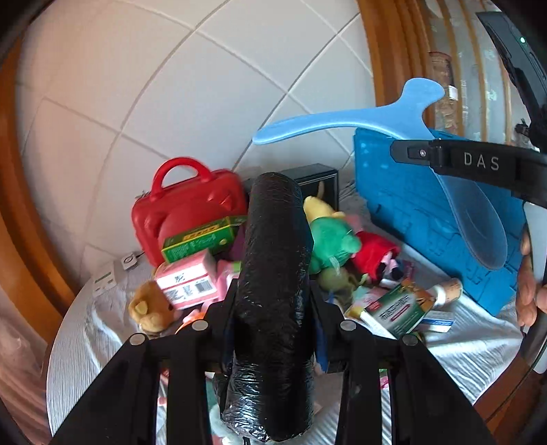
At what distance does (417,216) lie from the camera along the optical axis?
1.309ft

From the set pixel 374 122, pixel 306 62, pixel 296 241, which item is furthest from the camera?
pixel 306 62

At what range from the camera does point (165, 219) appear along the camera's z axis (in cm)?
43.2

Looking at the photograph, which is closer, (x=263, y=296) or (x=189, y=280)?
(x=263, y=296)

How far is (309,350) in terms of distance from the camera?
7.6 cm

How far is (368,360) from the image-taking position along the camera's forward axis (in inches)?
2.07

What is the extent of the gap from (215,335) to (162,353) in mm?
23

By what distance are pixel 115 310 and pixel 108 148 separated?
1.627 feet

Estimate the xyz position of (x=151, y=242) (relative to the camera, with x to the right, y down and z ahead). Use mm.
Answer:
(-287, 45, 437)

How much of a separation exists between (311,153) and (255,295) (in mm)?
817

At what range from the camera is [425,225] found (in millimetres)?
380

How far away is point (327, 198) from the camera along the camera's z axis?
61.7 cm

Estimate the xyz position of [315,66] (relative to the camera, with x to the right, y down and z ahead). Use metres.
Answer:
(0.166, -0.624, 0.663)

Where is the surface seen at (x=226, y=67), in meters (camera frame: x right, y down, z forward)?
(-0.152, -0.519, 0.556)

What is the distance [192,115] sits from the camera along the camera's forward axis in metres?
0.584

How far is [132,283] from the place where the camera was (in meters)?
0.529

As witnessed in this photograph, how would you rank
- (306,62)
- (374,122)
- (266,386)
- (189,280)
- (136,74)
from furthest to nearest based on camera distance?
1. (306,62)
2. (136,74)
3. (189,280)
4. (374,122)
5. (266,386)

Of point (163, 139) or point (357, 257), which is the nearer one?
point (357, 257)

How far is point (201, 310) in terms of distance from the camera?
1.204 feet

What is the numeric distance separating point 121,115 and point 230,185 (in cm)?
45.6

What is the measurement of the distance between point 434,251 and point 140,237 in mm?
687

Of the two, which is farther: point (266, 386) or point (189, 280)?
point (189, 280)

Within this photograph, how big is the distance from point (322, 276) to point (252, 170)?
0.476 metres
